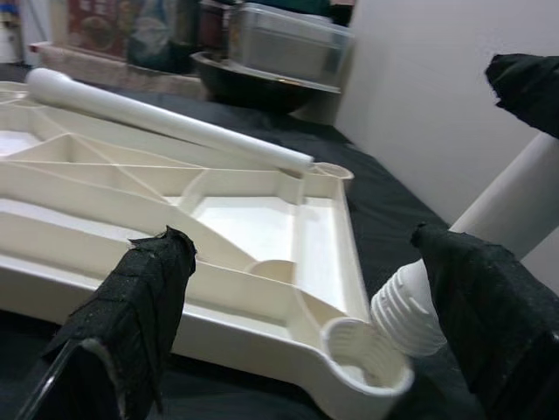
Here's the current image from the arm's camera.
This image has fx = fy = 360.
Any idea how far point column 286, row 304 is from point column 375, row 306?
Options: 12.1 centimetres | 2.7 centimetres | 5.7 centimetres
5.7 centimetres
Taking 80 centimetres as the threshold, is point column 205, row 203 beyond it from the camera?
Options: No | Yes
No
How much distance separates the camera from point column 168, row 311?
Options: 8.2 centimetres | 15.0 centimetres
8.2 centimetres
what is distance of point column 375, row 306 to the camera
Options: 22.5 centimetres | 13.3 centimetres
22.5 centimetres
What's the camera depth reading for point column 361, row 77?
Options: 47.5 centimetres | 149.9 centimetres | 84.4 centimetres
84.4 centimetres
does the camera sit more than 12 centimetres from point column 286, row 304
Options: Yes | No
Yes
